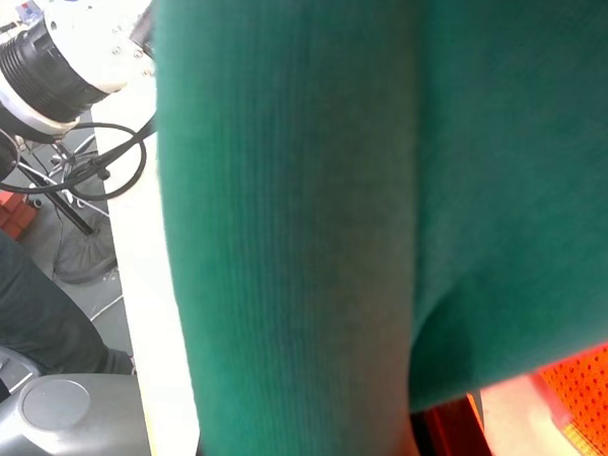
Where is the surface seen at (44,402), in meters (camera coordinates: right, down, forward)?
(-0.220, 0.148, 0.327)

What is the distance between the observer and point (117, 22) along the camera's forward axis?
0.222 m

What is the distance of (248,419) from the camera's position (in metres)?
0.055

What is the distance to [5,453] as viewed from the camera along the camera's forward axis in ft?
1.021

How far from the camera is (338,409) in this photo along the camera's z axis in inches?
2.13

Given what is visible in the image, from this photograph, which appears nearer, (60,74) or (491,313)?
(491,313)

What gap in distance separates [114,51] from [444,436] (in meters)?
0.254

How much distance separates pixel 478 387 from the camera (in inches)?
2.65

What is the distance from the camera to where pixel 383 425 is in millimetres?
57

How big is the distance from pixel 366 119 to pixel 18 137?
0.930 ft

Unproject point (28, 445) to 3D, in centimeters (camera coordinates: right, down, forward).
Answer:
(-22.1, 17.5, 31.2)

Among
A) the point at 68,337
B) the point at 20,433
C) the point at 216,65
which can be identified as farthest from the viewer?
the point at 68,337

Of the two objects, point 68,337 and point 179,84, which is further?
point 68,337

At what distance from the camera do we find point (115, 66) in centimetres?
23.3

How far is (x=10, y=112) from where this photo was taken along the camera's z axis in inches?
9.39

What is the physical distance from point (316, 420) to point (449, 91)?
47mm

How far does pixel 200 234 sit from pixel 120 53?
9.00 inches

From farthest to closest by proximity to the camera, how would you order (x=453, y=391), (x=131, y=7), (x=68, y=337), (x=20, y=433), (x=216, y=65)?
1. (x=68, y=337)
2. (x=20, y=433)
3. (x=131, y=7)
4. (x=453, y=391)
5. (x=216, y=65)

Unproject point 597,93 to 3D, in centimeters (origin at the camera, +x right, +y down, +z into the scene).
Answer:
(3.8, -1.7, 5.2)

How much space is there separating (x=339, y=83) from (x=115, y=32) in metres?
0.232

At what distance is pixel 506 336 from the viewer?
6.5 cm

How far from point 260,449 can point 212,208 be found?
0.035m

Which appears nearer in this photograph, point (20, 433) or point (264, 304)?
point (264, 304)
